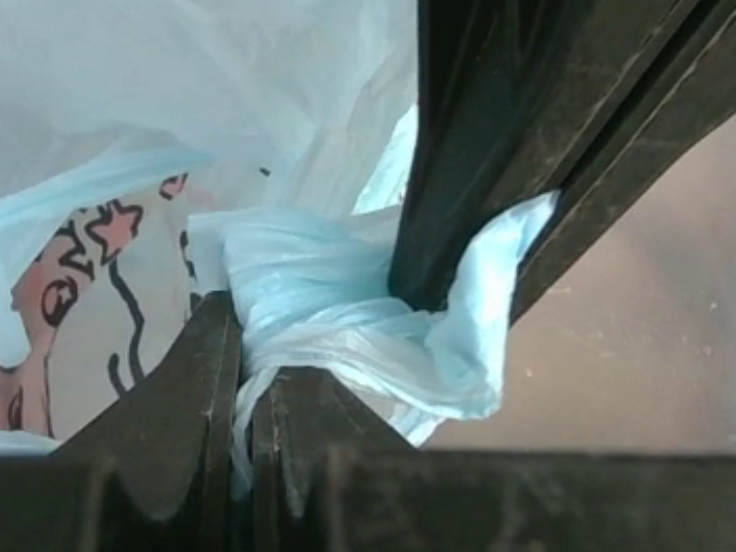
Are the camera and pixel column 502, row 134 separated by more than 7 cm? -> Yes.
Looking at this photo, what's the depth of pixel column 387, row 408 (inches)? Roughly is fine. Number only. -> 5
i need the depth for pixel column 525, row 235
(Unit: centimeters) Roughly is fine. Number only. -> 12
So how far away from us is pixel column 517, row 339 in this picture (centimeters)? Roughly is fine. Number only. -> 59
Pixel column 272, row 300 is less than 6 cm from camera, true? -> No.
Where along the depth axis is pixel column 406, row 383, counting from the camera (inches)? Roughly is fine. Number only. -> 5
